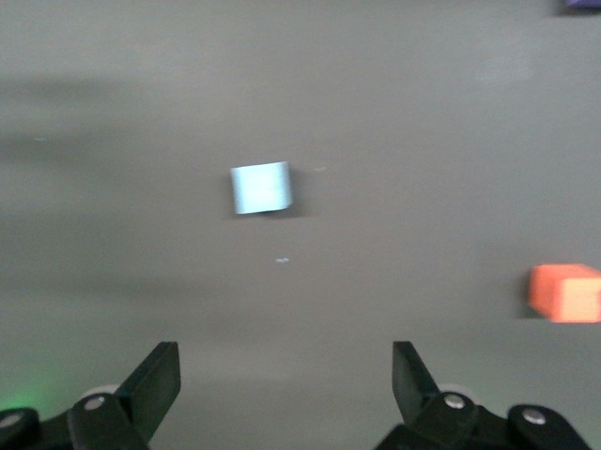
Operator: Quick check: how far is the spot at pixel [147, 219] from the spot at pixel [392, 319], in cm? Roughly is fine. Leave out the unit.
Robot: 41
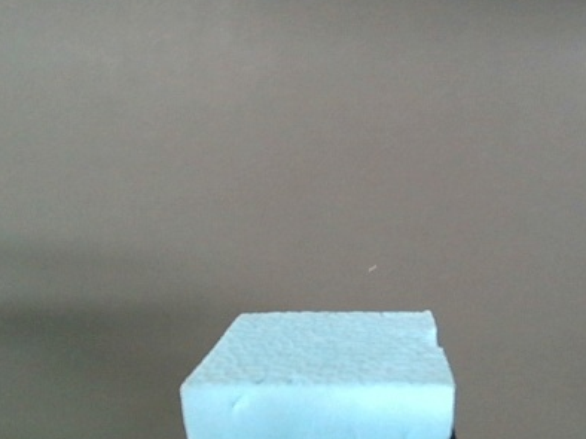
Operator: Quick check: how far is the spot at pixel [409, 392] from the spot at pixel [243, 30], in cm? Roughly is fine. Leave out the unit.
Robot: 51
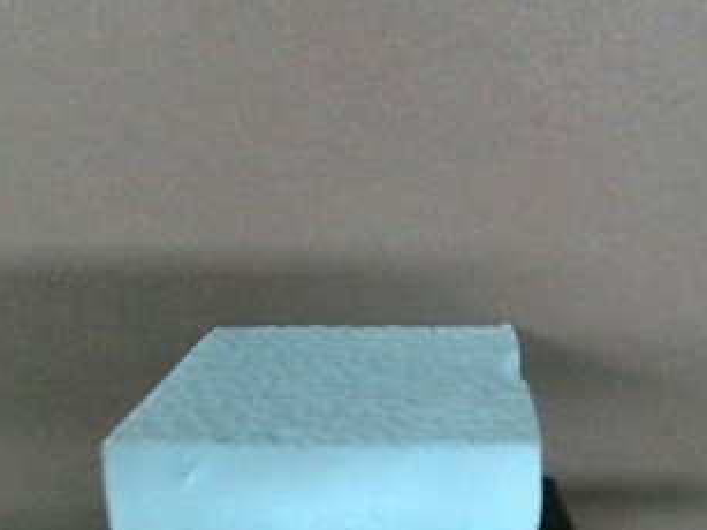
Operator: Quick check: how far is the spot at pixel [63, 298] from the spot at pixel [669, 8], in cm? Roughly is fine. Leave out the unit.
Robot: 13
